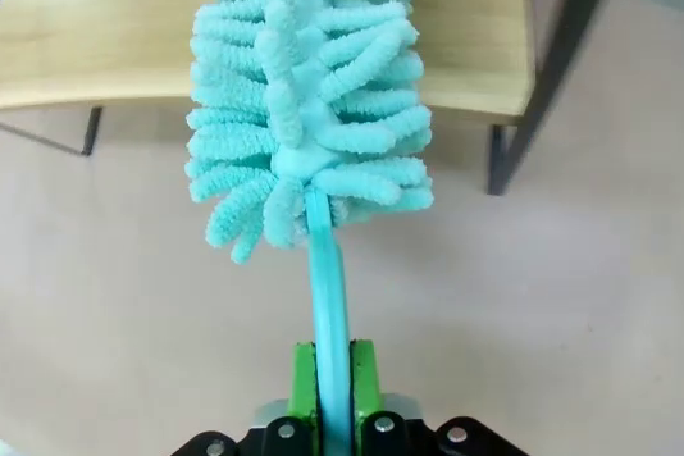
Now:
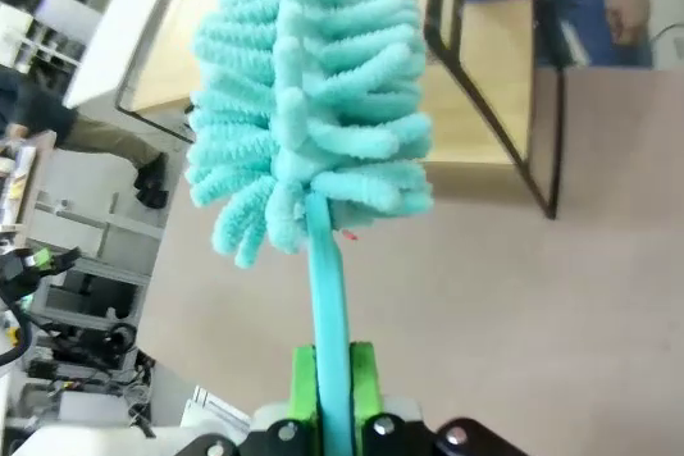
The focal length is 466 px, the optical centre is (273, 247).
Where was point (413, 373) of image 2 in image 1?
hidden
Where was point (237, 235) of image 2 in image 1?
moved
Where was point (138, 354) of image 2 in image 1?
out of view
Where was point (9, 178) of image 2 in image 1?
out of view
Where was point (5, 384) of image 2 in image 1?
out of view
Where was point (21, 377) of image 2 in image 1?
out of view
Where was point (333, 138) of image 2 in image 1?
moved
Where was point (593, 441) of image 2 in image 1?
out of view
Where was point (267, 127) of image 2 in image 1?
moved
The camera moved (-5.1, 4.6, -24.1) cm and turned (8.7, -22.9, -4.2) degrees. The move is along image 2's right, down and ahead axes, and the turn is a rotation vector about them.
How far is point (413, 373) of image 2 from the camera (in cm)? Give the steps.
In image 1: hidden, so can't triangulate
Estimated depth ≈ 55.0 cm
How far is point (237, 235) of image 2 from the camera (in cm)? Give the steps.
In image 1: it moved, so can't triangulate
Estimated depth ≈ 15.6 cm
